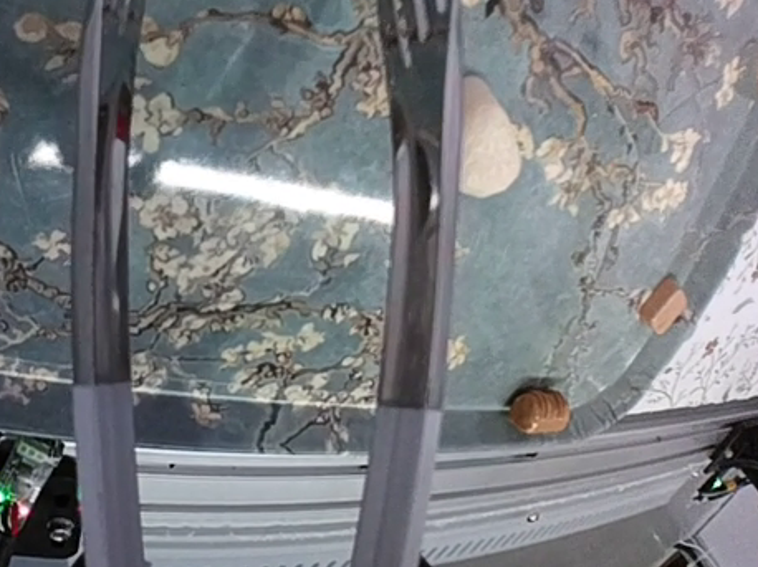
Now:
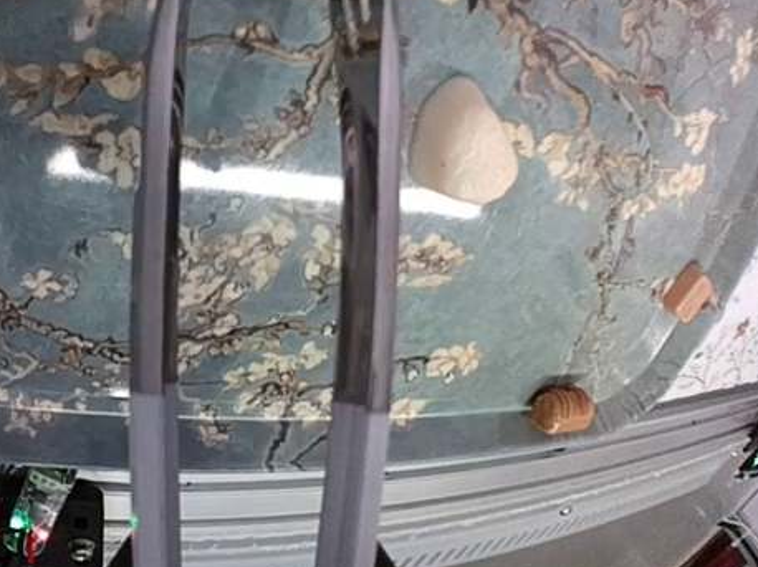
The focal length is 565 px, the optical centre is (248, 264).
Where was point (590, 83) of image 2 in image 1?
[588, 94]
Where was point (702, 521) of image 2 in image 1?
[659, 542]
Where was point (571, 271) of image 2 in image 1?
[557, 274]
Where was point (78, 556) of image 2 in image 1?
[57, 536]
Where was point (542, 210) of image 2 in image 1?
[535, 211]
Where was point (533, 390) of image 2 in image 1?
[513, 391]
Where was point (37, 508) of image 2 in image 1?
[20, 482]
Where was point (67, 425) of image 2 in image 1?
[60, 395]
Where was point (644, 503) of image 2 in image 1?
[607, 517]
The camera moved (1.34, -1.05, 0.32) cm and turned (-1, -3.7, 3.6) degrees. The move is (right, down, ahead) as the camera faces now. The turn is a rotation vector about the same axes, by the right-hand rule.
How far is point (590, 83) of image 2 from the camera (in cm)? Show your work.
Same point in image 1: (588, 94)
Lens distortion: too large to triangulate
Estimated depth: about 15.0 cm
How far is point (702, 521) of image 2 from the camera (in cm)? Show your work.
Same point in image 1: (659, 542)
Lens distortion: too large to triangulate
Estimated depth: about 52.2 cm
